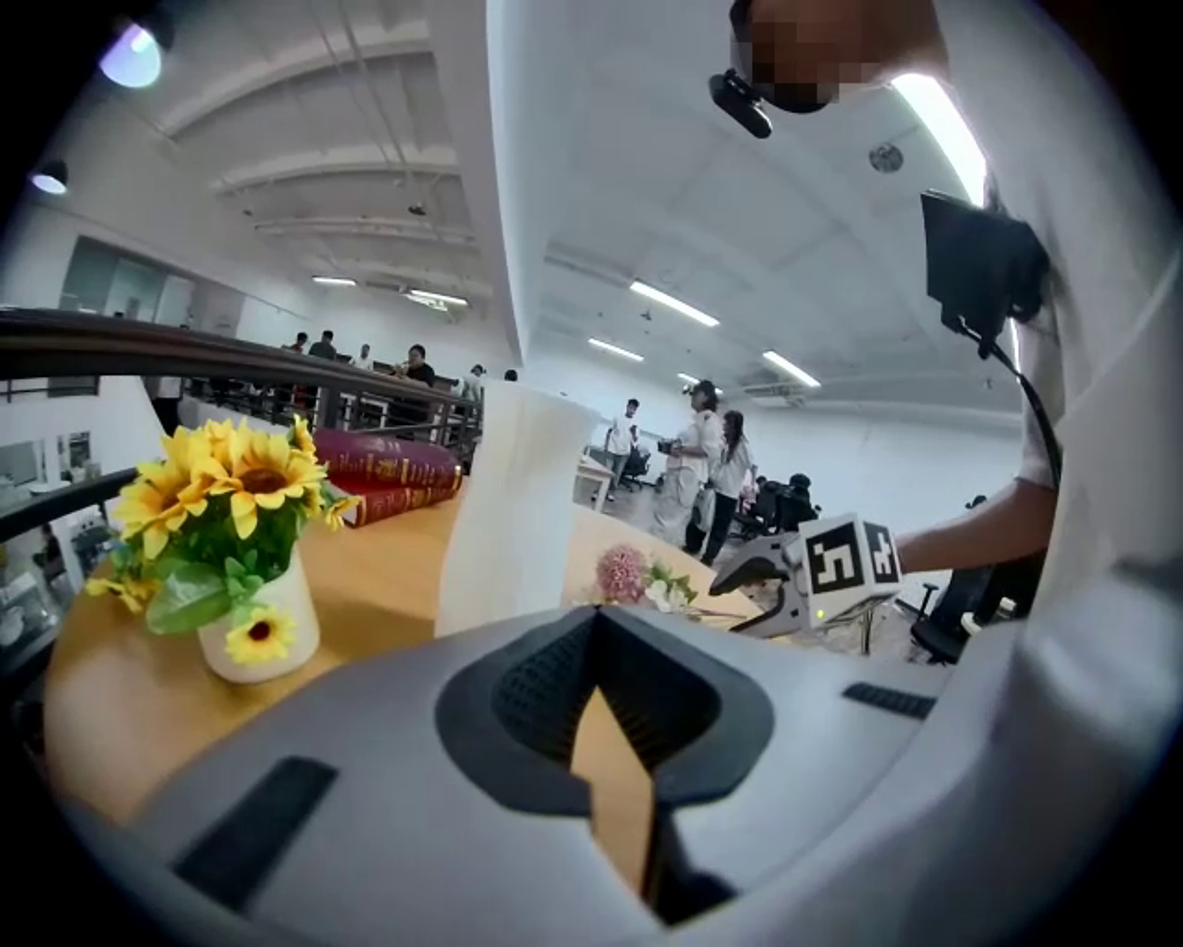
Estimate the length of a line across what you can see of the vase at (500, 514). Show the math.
Physical size ≈ 7.1 cm
Opposite edges: (460, 506), (571, 529)
Apparent size = sqrt((571 - 460)^2 + (529 - 506)^2) = 113 px
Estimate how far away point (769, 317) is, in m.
3.495
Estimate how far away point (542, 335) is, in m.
5.493
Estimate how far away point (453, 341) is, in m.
4.956
